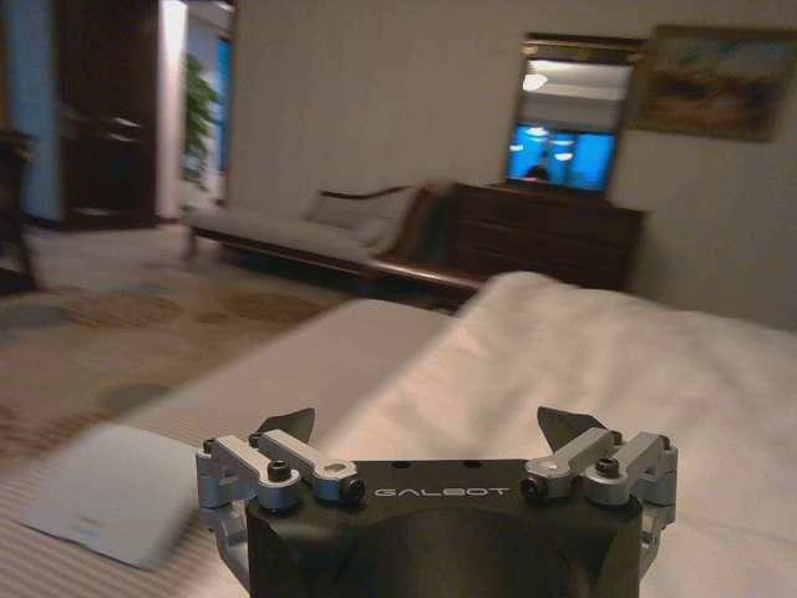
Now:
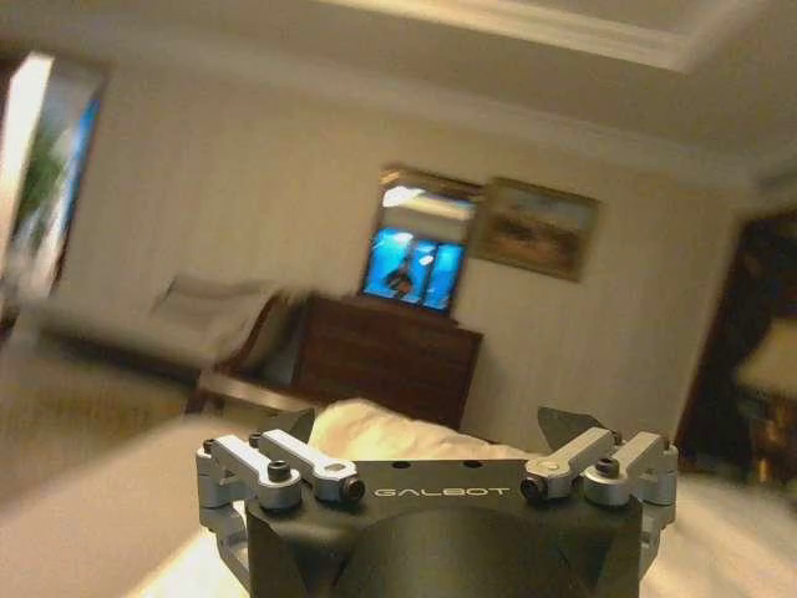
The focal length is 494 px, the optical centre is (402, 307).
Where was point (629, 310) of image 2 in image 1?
out of view
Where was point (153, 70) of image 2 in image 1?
out of view
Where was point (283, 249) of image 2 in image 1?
[421, 144]
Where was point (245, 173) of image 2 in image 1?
[378, 68]
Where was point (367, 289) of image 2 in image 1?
[514, 175]
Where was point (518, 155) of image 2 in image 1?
out of view
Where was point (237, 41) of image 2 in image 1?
out of view
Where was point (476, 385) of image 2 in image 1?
[636, 271]
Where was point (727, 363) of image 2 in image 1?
out of view
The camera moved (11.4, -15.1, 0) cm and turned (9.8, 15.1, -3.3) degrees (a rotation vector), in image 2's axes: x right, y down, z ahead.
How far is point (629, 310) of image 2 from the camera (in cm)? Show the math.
Same point in image 1: out of view, so can't triangulate
Estimated depth ≈ 350.6 cm
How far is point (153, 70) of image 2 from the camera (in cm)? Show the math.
Same point in image 1: out of view, so can't triangulate
Estimated depth ≈ 357.6 cm
